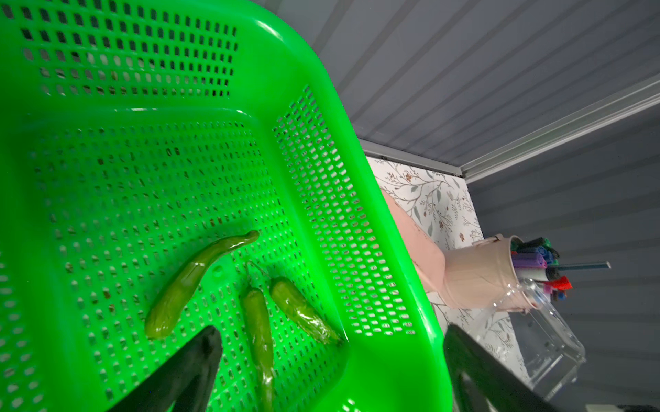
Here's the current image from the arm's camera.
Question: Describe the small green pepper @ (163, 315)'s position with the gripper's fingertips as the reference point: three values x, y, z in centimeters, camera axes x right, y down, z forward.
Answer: (-11.9, 2.4, 7.1)

